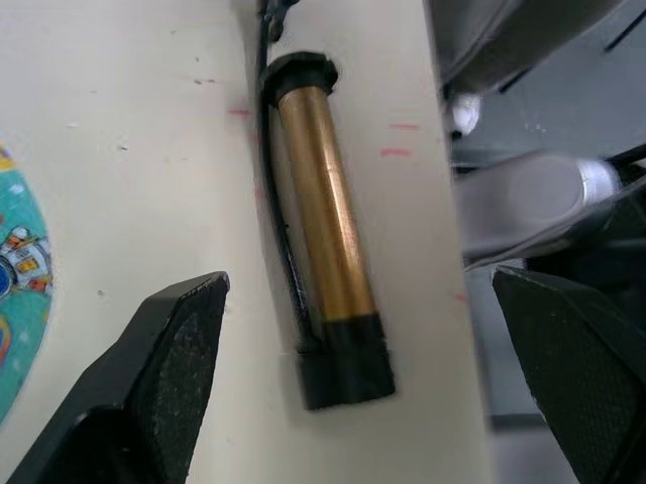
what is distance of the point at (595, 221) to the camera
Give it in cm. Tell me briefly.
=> 32.7 cm.
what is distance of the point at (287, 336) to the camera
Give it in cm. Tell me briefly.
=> 19.6 cm.
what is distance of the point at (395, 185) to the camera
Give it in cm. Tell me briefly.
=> 23.4 cm.
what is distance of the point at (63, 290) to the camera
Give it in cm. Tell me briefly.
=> 18.3 cm.
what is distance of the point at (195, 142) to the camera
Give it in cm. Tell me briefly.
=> 21.8 cm.
